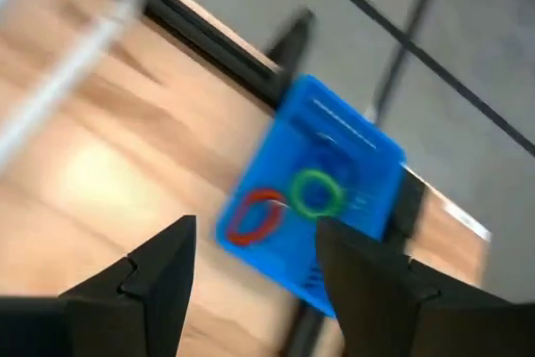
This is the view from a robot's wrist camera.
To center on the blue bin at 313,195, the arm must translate right.
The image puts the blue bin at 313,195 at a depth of 305 mm.
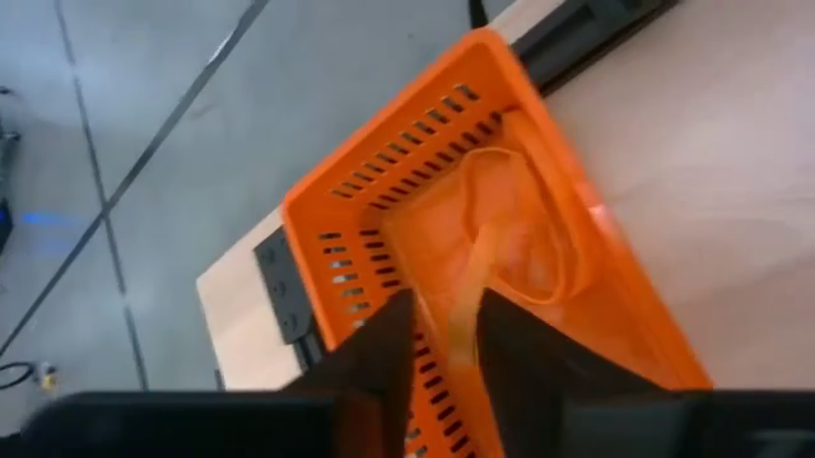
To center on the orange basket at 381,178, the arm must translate left.
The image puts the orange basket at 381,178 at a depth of 184 mm.
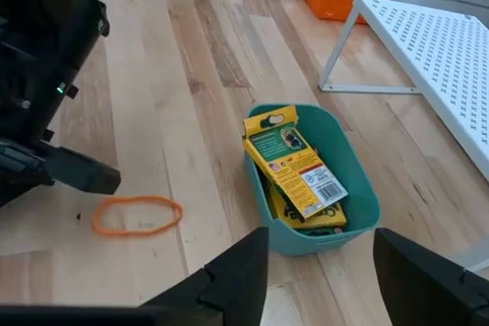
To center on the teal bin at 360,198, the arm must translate right.
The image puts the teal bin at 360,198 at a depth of 333 mm.
